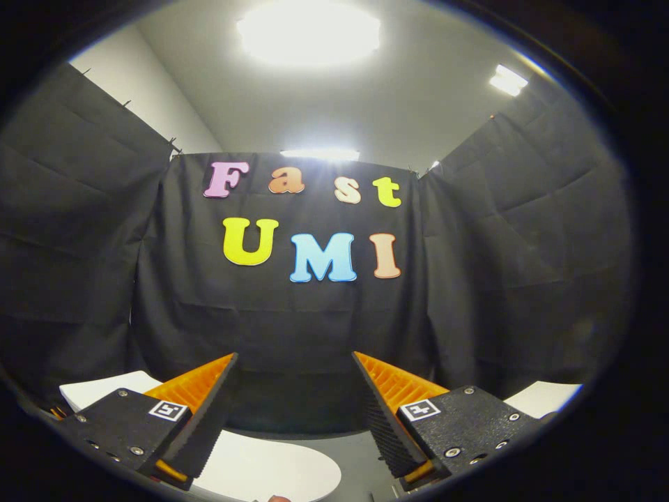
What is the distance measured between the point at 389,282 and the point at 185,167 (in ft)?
4.976

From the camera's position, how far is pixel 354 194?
4.689 feet

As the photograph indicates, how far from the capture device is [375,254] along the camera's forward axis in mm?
1293

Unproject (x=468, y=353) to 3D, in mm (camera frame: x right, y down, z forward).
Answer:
(625, 508, 798)

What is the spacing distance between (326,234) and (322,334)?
621mm

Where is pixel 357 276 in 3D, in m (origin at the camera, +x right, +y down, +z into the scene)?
(0.129, 0.157, 1.236)

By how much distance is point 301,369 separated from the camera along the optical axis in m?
1.008

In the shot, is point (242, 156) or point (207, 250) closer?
point (207, 250)

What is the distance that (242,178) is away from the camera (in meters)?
1.303

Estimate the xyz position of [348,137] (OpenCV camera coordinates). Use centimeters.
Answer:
(22.8, -164.5, 255.7)

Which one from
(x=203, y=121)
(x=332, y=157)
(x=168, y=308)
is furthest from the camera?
(x=203, y=121)

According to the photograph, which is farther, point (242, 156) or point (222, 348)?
point (242, 156)

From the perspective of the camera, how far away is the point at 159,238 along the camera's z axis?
993mm

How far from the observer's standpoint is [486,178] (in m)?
0.908

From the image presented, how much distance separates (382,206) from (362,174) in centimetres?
30.8

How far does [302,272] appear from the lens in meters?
1.180

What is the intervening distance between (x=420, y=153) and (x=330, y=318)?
277.5cm

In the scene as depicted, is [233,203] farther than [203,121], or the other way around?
[203,121]

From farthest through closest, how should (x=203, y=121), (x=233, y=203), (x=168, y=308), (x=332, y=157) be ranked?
1. (x=203, y=121)
2. (x=332, y=157)
3. (x=233, y=203)
4. (x=168, y=308)

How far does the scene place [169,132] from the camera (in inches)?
57.06

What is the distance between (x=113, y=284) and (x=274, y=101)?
97.22 inches

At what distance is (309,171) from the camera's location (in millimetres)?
1438

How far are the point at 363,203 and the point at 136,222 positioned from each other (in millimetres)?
1374
